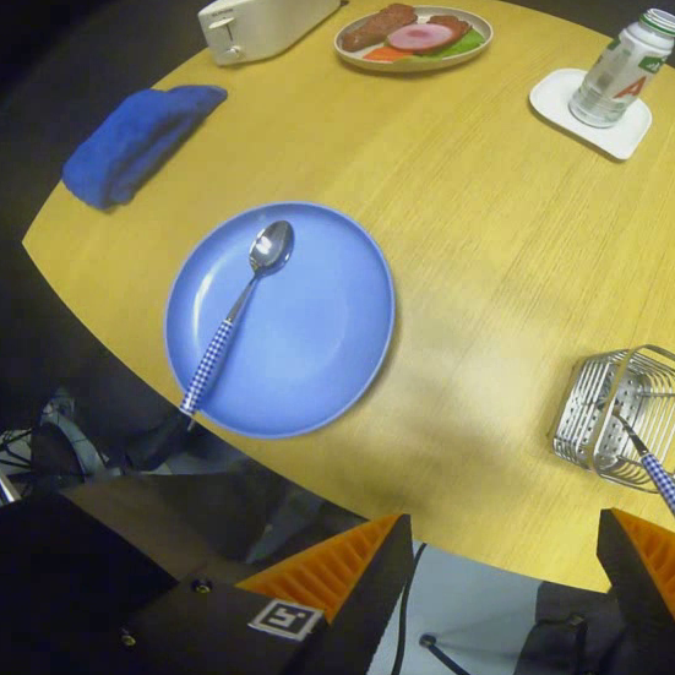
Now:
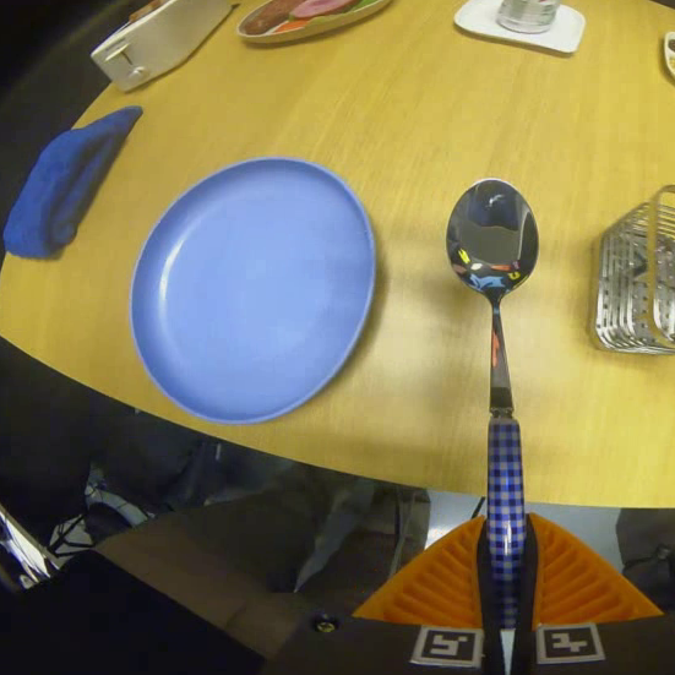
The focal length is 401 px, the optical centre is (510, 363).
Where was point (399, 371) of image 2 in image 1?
[383, 428]
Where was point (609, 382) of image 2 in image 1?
[553, 481]
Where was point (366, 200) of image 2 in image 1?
[399, 272]
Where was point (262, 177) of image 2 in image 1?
[314, 220]
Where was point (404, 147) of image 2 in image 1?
[446, 230]
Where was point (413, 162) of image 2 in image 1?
[449, 247]
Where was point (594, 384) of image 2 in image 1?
[540, 478]
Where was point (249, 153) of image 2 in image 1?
[309, 186]
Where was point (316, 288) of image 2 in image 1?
[334, 340]
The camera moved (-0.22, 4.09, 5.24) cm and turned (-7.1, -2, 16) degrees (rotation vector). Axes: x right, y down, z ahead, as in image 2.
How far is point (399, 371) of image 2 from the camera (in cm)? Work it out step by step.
In image 1: (383, 428)
Lens distortion: too large to triangulate
Estimated depth ≈ 27.6 cm
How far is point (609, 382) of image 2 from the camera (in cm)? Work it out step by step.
In image 1: (553, 481)
Lens distortion: too large to triangulate
Estimated depth ≈ 30.3 cm
